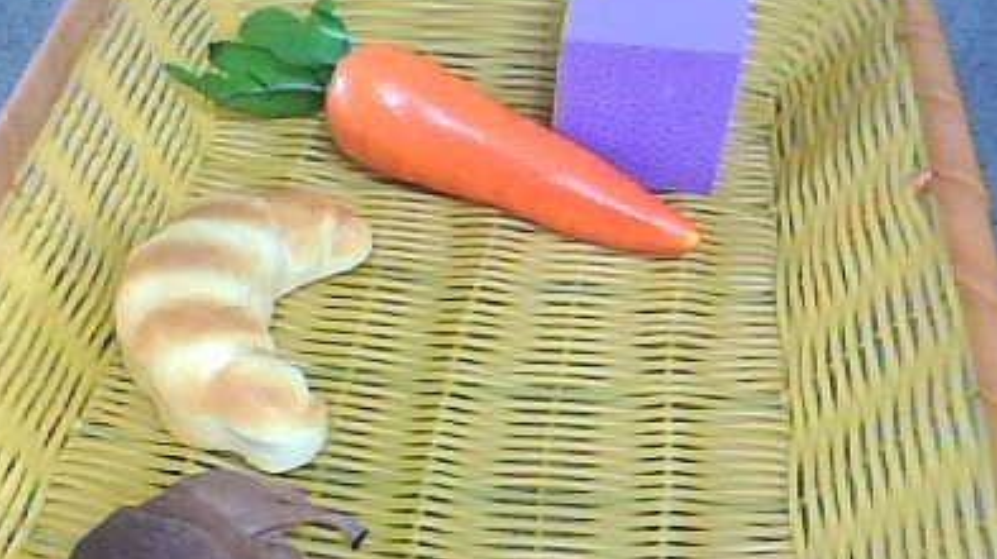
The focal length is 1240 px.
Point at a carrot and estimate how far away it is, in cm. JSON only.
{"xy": [408, 120], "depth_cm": 43.6}
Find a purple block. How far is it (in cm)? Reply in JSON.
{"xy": [656, 26], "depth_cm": 41.6}
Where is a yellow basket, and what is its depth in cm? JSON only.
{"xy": [565, 413], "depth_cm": 39.1}
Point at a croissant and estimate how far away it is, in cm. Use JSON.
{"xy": [201, 287], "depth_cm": 37.0}
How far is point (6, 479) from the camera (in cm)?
35.0
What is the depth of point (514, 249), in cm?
43.7
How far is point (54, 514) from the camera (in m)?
0.358
